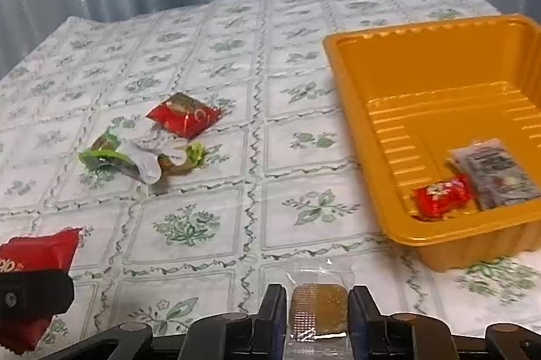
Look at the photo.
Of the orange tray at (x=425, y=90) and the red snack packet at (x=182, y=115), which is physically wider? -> The orange tray
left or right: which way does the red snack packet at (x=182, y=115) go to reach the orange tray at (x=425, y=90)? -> Right
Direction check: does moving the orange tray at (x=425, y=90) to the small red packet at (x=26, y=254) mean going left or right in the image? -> Left
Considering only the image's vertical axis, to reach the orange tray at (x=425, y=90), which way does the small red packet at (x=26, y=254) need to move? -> Up
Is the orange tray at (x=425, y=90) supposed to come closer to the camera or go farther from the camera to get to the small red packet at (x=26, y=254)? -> Closer
